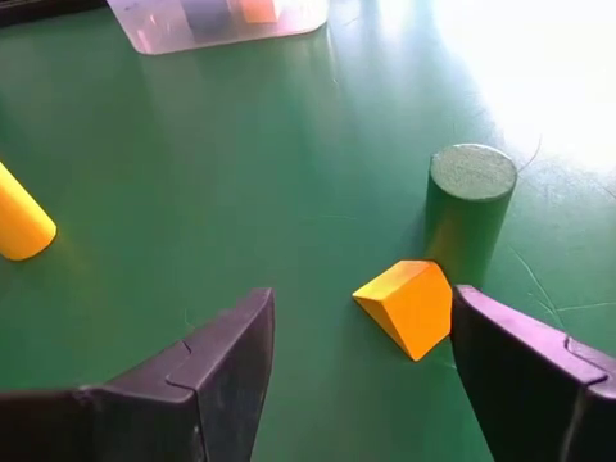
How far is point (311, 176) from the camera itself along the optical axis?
24.8 cm

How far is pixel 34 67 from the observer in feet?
1.299

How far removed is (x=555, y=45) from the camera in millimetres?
314

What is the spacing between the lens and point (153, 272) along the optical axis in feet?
0.703

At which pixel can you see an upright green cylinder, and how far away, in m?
(469,193), 0.141 m

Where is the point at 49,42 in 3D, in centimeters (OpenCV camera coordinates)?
(-25.9, -18.8, 42.9)

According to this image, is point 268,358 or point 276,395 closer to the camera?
point 268,358

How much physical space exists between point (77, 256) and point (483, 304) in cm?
21.2

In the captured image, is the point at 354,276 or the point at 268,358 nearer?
the point at 268,358

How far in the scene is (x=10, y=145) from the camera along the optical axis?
31.0cm

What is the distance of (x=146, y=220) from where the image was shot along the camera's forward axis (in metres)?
0.240

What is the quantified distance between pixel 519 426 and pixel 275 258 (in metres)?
0.149

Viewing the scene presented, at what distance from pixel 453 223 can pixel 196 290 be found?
12.3cm

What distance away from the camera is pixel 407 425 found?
0.151 metres

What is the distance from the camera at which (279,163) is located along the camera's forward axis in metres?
0.259

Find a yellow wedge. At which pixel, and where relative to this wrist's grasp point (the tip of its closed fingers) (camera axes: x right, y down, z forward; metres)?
[411,306], offset (0.026, 0.011, 0.057)

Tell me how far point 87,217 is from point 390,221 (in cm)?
17.3

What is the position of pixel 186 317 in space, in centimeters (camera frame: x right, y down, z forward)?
(-5.5, 4.0, 19.4)
